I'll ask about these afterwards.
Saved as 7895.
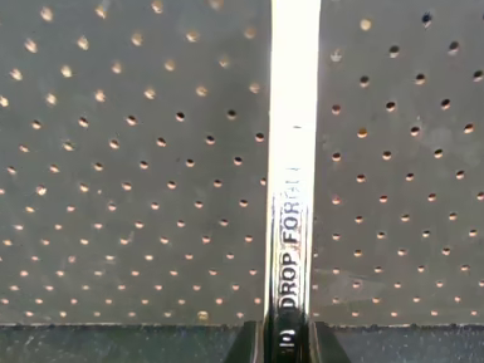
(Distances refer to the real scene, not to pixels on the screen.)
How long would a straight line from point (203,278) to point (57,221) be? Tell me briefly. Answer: The distance is about 95 mm.
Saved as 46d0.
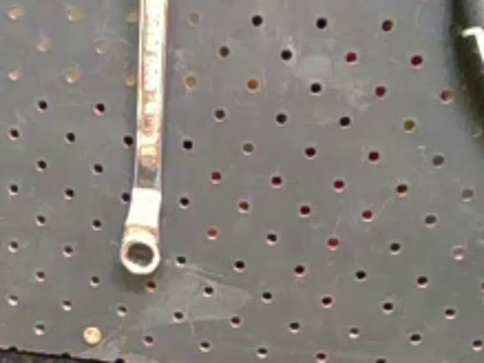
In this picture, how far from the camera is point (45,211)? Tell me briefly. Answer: Roughly 320 mm.
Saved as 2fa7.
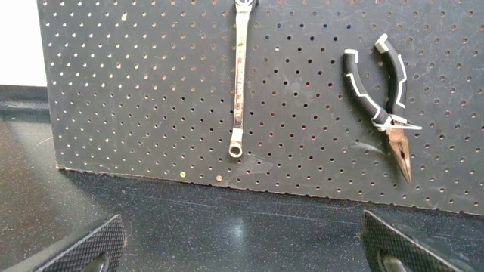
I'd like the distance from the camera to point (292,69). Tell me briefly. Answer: About 290 mm from the camera.
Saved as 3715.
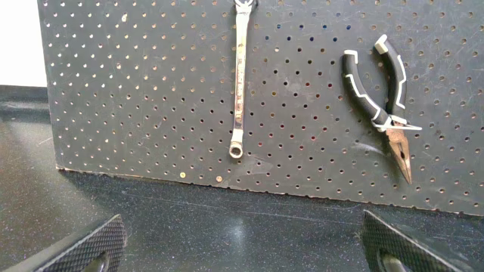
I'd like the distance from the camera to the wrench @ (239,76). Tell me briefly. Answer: The camera is 293 mm from the wrench @ (239,76).
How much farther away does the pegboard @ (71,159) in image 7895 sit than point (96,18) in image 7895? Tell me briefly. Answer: About 40 mm further away.
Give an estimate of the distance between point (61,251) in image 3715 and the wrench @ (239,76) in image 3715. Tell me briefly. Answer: Estimated: 254 mm.
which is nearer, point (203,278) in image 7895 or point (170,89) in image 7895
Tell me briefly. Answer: Pretty sure it's point (170,89) in image 7895.
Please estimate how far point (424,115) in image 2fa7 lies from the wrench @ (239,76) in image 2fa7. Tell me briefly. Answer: I'd say 217 mm.
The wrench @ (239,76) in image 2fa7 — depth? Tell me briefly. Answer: The depth is 293 mm.
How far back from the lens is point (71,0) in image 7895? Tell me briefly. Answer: I'd estimate 188 mm.
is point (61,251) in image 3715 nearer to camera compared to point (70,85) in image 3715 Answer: yes
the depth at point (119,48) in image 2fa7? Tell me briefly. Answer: It's roughly 319 mm from the lens.
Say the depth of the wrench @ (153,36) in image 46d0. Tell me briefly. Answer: About 294 mm.
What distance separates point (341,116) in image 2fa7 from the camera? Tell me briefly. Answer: I'd estimate 294 mm.
